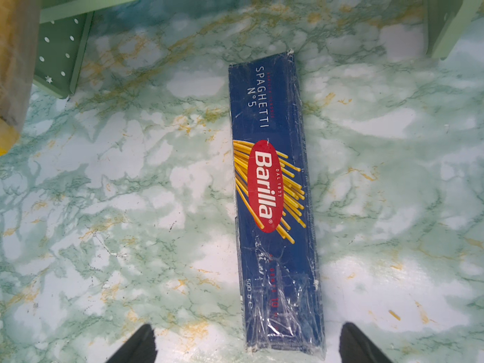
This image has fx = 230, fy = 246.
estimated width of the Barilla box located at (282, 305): 6.6 cm
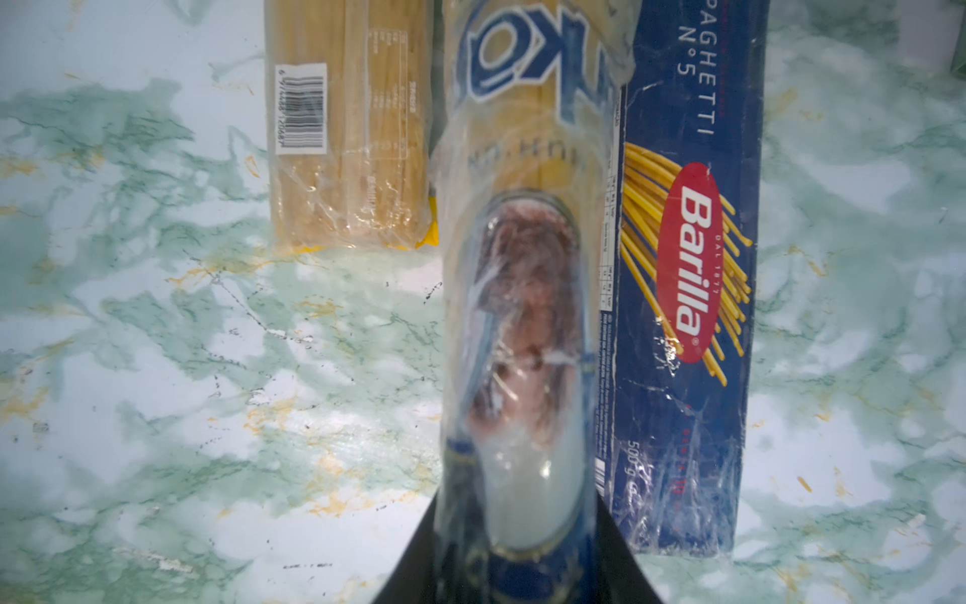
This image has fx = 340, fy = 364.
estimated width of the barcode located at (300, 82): 2.3 cm
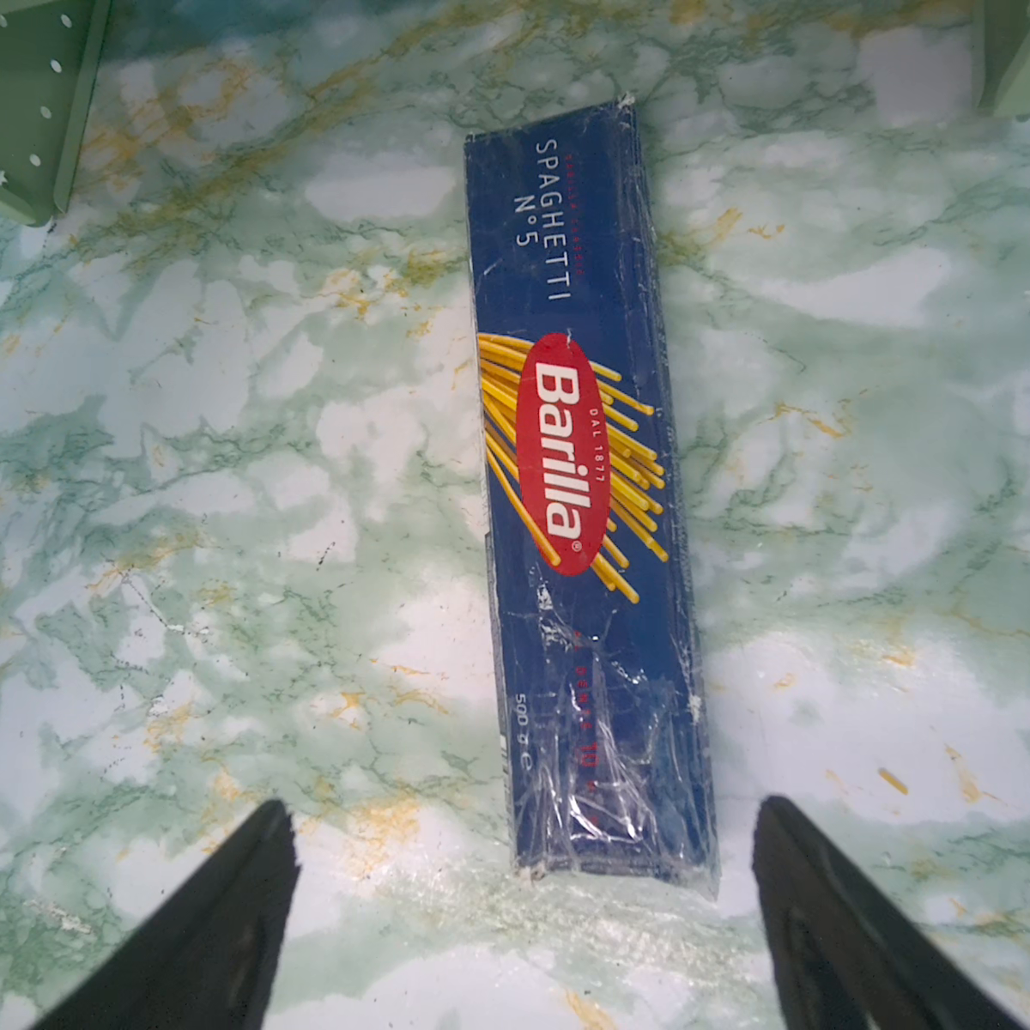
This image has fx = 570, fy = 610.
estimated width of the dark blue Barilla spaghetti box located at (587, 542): 6.6 cm
